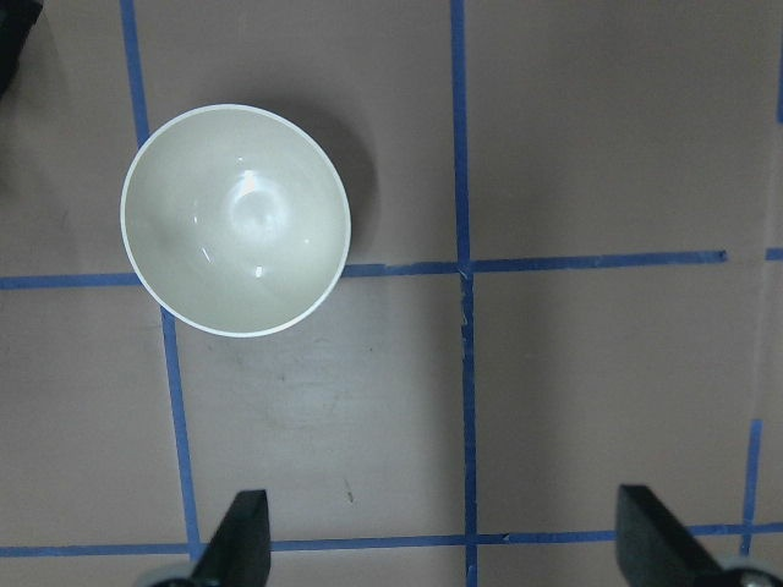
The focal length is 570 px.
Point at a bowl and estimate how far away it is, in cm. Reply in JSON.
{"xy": [235, 217], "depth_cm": 44.3}
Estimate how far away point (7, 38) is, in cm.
40.8
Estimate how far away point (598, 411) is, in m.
0.475
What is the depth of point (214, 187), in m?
0.433
